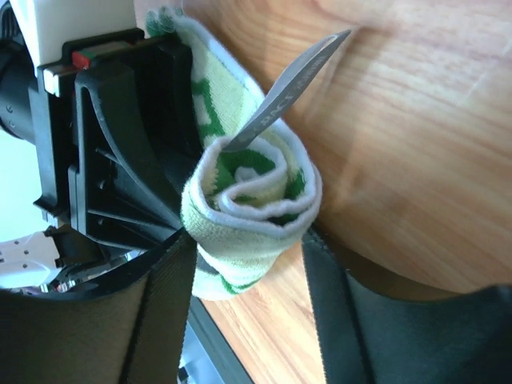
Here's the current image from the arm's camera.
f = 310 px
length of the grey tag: 5 cm
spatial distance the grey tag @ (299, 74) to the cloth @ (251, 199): 5 cm
